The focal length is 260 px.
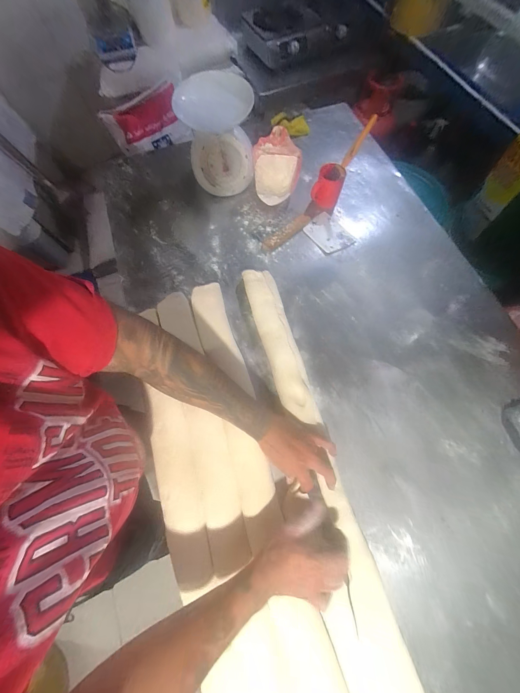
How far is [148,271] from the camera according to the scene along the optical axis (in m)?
0.682

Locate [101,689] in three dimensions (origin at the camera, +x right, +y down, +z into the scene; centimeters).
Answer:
(-16.3, 35.2, 26.6)

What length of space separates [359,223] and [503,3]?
1.525 meters

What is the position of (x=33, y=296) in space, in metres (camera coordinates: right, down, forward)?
(-0.212, -0.046, 0.242)

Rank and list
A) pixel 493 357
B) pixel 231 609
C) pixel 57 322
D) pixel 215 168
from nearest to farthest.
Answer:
pixel 57 322, pixel 231 609, pixel 493 357, pixel 215 168

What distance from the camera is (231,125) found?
0.684 meters

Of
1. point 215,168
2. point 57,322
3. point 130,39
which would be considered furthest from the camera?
point 130,39

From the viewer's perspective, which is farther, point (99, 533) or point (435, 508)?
point (435, 508)

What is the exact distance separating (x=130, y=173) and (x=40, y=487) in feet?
2.974

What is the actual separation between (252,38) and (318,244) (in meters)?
1.547

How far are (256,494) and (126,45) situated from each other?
196.7cm

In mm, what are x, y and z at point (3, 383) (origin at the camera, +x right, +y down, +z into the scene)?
(-217, 32, 219)

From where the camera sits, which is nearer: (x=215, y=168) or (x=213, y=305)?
(x=213, y=305)

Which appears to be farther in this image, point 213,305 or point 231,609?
point 213,305

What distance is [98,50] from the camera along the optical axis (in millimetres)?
1263

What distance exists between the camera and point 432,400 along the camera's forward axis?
0.559 meters

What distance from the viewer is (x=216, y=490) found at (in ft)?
1.601

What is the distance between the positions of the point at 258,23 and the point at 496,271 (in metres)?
1.662

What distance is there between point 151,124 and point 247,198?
1106 millimetres

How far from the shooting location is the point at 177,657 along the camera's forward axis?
29.6 centimetres

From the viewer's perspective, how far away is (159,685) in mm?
277

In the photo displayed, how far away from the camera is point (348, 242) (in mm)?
689

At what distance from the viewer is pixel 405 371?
580 mm
